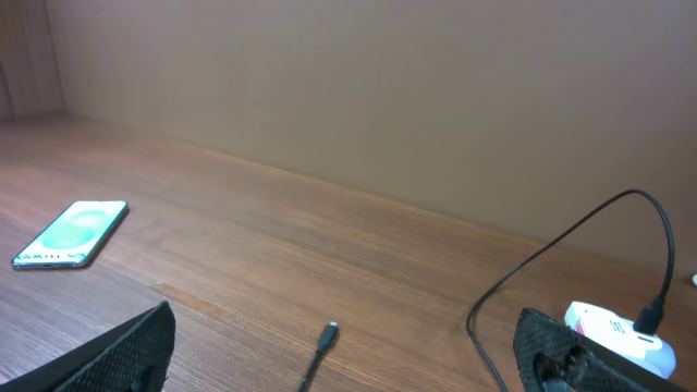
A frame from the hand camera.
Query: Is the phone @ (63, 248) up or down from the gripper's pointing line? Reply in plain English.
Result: For pointing at the phone @ (63, 248), the required vertical shift in the tool frame is down.
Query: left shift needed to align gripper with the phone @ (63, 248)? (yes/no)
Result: Yes.
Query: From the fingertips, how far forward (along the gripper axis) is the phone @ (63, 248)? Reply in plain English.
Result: Only counting the approach direction, the phone @ (63, 248) is forward of the fingertip plane by 25.5 cm.
